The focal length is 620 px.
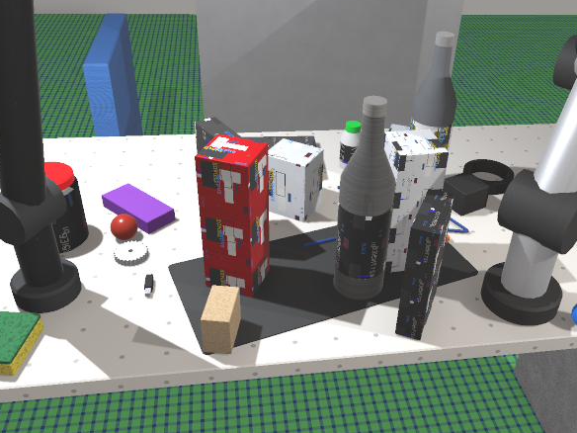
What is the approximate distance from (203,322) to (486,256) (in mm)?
490

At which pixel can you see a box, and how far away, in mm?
[294,179], 1040 mm

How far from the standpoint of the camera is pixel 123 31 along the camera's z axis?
2201 millimetres

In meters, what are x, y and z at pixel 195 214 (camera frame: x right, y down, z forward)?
(-0.164, -0.004, 1.098)

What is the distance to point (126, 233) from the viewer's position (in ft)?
3.312

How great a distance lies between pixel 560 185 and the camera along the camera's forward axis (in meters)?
0.778

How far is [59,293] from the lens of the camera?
87.8 cm

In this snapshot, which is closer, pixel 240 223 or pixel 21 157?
pixel 21 157

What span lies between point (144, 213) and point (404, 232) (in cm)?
43.8

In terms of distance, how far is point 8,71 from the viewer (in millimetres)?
688

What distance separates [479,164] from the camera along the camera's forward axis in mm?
1224

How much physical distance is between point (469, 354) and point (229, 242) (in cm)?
37.1

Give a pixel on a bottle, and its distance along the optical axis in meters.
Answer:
(349, 141), 1.196 meters

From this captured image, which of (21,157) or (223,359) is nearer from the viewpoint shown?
(21,157)

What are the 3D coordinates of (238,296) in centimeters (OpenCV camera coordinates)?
(-6.7, 10.8, 84.2)

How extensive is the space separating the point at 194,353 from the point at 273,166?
0.362m

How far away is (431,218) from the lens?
0.763 meters

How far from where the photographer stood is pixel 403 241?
36.67 inches
